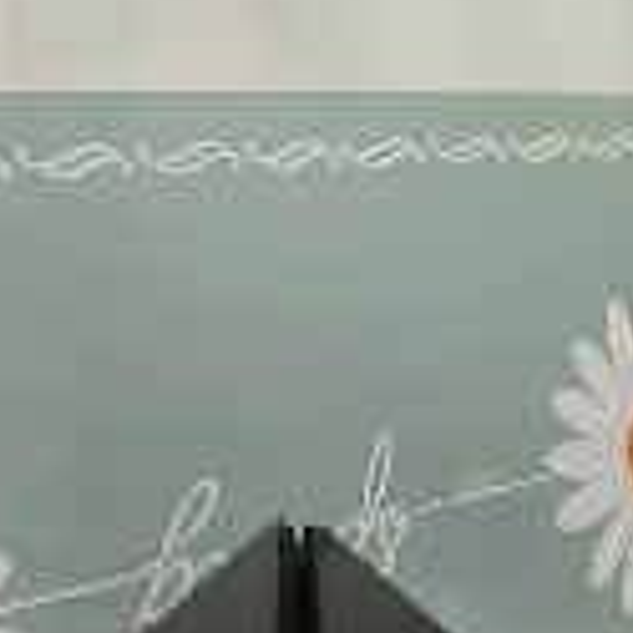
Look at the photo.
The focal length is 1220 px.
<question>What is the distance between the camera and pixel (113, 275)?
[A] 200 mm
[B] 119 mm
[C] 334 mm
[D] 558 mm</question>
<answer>[C]</answer>
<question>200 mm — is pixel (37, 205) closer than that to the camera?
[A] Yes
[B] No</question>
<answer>[B]</answer>
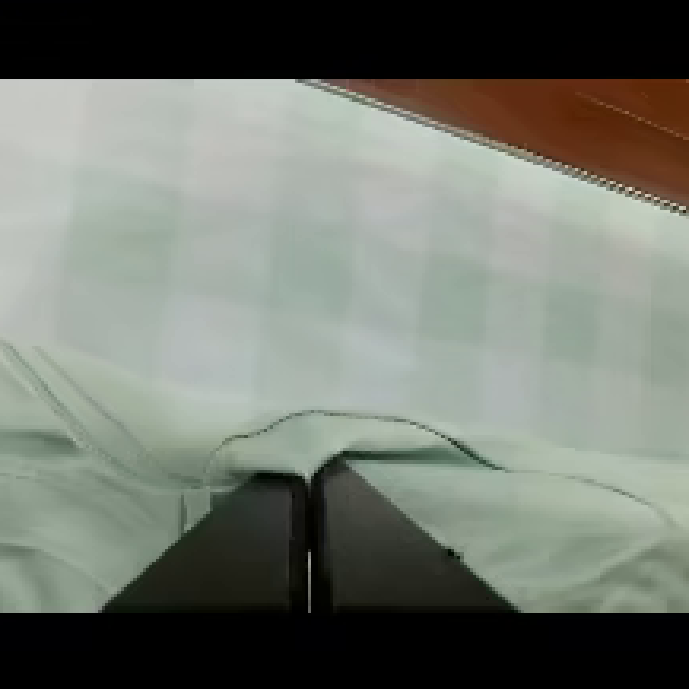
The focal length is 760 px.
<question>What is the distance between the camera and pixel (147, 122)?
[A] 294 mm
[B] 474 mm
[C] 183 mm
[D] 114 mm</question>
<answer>[A]</answer>
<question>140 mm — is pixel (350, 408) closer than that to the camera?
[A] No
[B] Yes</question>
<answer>[A]</answer>
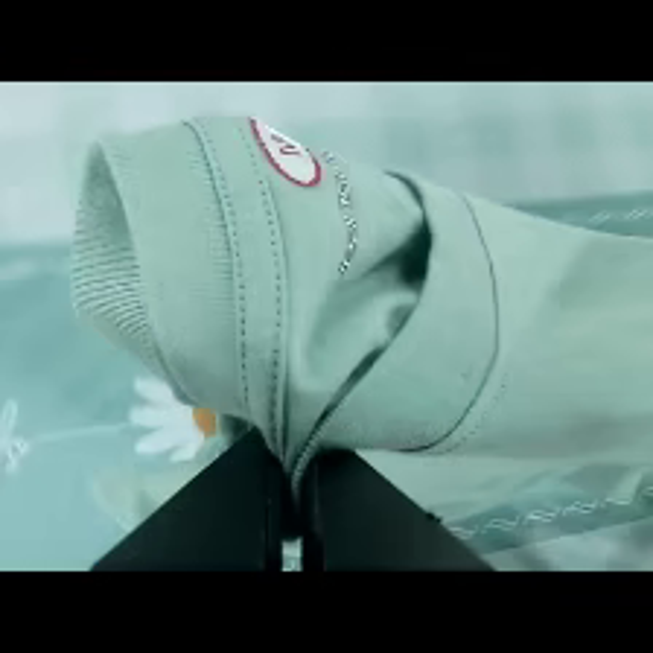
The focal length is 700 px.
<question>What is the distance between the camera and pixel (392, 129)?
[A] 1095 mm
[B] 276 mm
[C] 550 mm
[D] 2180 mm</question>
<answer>[C]</answer>
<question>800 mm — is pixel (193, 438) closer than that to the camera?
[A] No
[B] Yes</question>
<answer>[B]</answer>
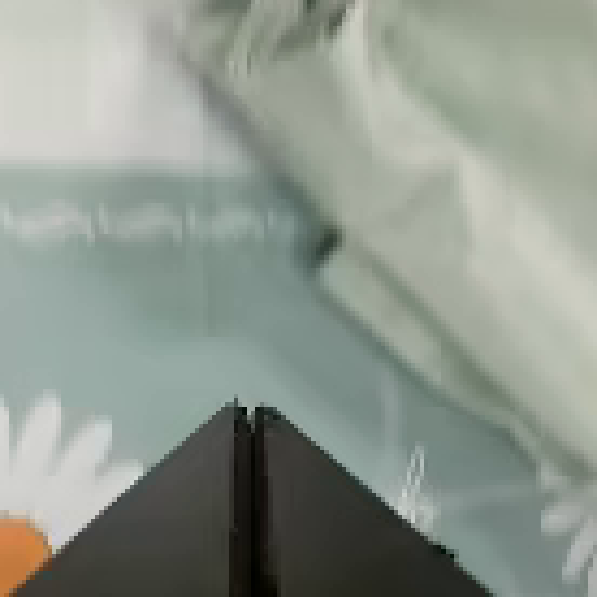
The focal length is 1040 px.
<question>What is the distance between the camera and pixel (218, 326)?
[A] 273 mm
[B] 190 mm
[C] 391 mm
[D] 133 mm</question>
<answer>[C]</answer>
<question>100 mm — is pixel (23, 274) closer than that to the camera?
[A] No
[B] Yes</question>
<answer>[A]</answer>
